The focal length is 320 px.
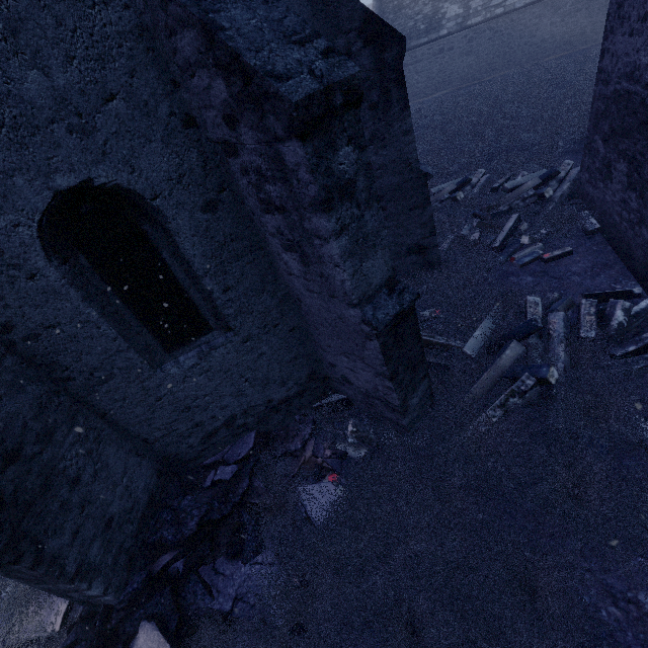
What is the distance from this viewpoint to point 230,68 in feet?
6.91

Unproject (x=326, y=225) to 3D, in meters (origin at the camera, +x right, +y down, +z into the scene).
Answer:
(0.02, -0.78, 2.57)

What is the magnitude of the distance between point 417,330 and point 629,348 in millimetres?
3093

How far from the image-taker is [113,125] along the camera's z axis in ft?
8.18

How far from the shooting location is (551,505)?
131 inches

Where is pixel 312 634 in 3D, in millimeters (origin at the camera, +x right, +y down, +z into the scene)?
(-108, 2866, 2992)

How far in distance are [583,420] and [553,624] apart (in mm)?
1978

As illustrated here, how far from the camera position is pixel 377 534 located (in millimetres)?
3516

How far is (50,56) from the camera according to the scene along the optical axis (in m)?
2.20

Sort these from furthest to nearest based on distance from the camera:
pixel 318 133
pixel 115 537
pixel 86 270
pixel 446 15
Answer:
pixel 446 15
pixel 115 537
pixel 86 270
pixel 318 133

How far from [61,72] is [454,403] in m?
4.96

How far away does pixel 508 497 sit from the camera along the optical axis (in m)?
3.46

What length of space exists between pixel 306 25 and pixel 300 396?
4.01 m

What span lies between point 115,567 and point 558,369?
18.3 feet

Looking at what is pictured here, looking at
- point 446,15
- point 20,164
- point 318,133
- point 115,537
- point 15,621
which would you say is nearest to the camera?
point 318,133

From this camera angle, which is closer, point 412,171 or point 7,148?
point 7,148

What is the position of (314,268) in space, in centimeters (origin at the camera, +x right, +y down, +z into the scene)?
(-9, -52, 306)

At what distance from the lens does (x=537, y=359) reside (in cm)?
444

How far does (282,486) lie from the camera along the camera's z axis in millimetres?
4324

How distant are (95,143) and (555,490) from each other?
5.39 m

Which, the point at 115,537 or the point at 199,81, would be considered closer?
the point at 199,81

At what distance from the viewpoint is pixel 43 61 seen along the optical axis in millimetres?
2197

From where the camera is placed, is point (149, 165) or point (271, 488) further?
point (271, 488)
